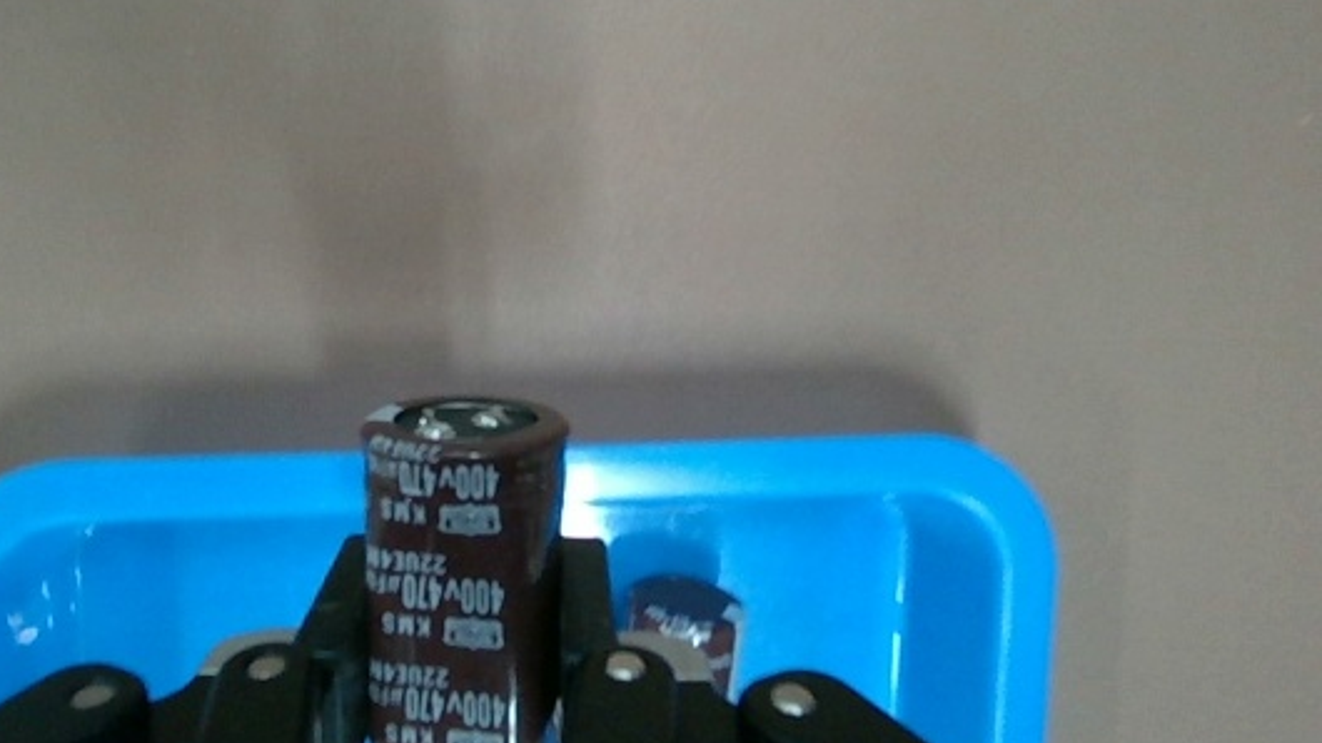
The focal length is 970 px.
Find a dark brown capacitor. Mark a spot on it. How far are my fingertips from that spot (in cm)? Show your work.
Where the fingertips would meet: pixel (471, 627), depth: about 16.4 cm
Dark brown capacitor: pixel (465, 469), depth: about 12.3 cm
Forward = object depth - fingertip depth = 12.3 - 16.4 = -4.1 cm
Right of the fingertips: about 0.2 cm
Down from the fingertips: about -3.6 cm
Total distance = sqrt(forward^2 + right^2 + down^2) = sqrt((-4.1)^2 + 0.2^2 + (-3.6)^2) = 5.5 cm
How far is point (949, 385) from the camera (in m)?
0.26
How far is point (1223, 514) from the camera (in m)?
0.27
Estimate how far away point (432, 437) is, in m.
0.13
